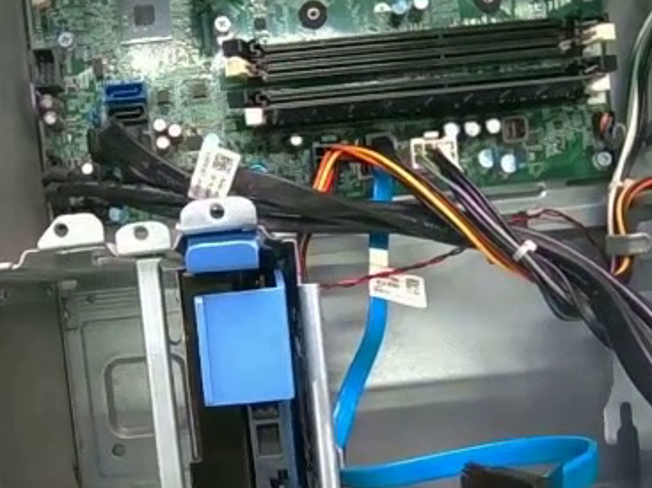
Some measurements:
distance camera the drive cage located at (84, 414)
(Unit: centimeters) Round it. approximately 30 cm
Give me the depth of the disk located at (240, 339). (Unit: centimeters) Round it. approximately 16 cm
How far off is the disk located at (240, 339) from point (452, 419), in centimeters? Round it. approximately 19 cm
